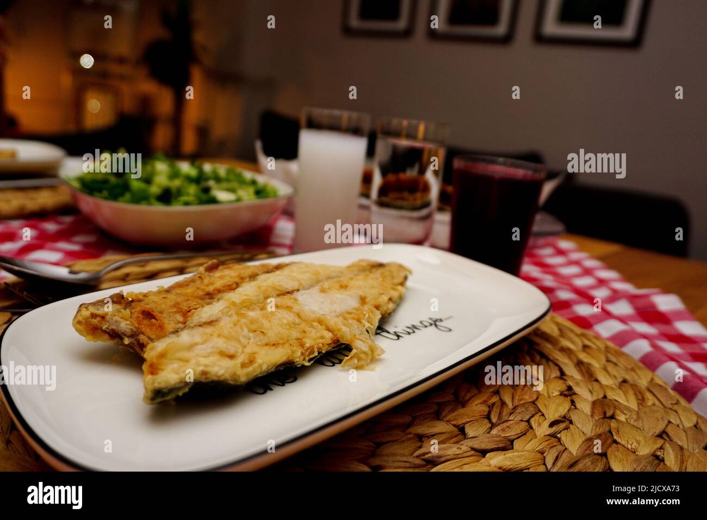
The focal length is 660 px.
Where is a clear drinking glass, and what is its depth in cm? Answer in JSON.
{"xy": [328, 174], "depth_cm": 64.3}
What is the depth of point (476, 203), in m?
0.599
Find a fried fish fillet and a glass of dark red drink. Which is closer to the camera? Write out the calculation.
Fried fish fillet: at (276, 326), depth ≈ 38.6 cm
Glass of dark red drink: at (494, 208), depth ≈ 59.2 cm
Compare the depths: 38.6 < 59.2
Closer: fried fish fillet
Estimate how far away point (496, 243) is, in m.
0.595
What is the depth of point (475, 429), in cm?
38.8
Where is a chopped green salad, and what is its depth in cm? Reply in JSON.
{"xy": [171, 184], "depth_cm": 63.5}
